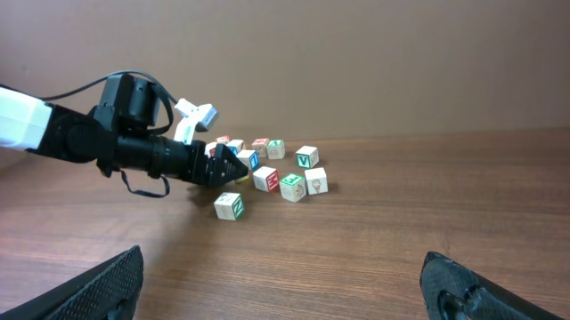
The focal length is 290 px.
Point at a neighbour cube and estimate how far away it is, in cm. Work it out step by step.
Pixel: (265, 176)
Edges: (265, 166), (265, 190)
Size in pixels = 190 - 166 = 24 px
Actual size ≈ 4.0 cm
Distance = focal length * actual size / size in pixels = 290 * 4.0 / 24 = 48.3 cm
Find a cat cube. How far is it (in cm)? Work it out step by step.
Pixel: (317, 186)
Edges: (314, 169), (318, 193)
Size in pixels = sqrt((318 - 314)^2 + (193 - 169)^2) = 24 px
Actual size ≈ 3.7 cm
Distance = focal length * actual size / size in pixels = 290 * 3.7 / 24 = 44.7 cm
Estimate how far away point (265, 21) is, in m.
0.548
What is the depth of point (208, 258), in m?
0.362
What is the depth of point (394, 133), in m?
0.590
